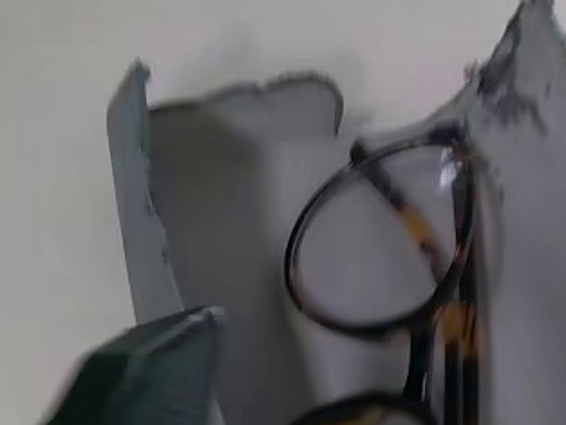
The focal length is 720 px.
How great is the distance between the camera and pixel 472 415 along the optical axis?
0.491 ft

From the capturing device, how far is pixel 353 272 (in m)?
0.18

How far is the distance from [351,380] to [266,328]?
24mm

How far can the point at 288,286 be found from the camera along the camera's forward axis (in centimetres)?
17.9

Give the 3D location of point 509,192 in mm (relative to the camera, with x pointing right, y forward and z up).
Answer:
(56, 174, 5)

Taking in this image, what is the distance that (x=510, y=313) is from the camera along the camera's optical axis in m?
0.16

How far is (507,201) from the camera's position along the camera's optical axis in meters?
0.17

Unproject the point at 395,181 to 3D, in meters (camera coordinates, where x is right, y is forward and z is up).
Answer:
(0.031, 0.196, 0.008)

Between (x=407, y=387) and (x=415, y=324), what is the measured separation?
16 millimetres

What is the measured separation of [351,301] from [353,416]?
0.098 ft

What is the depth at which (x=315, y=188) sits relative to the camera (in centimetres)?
19.5

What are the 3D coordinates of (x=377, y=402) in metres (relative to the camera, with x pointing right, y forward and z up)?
(0.022, 0.162, -0.044)

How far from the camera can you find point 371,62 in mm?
218

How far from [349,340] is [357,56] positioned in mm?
91

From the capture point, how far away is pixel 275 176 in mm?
196

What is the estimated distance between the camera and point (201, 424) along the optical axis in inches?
3.56

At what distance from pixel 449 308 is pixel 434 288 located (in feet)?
0.04
